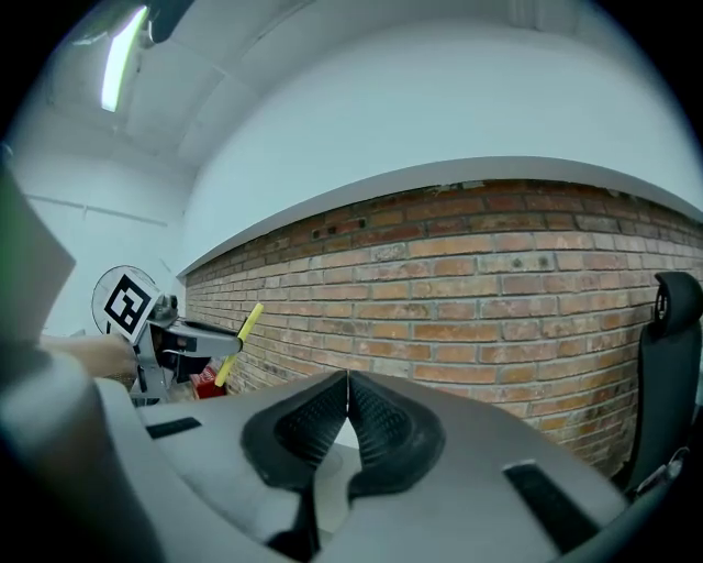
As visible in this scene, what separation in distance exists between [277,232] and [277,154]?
0.344 metres

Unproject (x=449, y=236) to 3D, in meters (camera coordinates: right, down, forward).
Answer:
(0.261, -0.118, 0.402)

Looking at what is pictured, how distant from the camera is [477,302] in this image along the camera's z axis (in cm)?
36.0

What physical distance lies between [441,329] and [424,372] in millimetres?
128

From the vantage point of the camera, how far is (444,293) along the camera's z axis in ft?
1.313

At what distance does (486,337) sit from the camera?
341mm

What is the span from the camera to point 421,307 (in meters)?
0.424

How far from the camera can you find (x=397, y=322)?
45.0 centimetres

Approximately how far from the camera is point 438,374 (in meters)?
0.383

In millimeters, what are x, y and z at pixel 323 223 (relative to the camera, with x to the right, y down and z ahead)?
(-109, -213, 595)

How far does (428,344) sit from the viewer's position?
1.328 feet

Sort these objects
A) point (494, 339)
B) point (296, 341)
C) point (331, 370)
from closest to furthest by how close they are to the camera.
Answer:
1. point (494, 339)
2. point (331, 370)
3. point (296, 341)

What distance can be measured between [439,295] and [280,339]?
0.623 m

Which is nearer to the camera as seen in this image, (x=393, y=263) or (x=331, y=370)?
(x=393, y=263)

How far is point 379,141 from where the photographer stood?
14.28 inches

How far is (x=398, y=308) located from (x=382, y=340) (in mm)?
104

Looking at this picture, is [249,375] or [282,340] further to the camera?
[249,375]
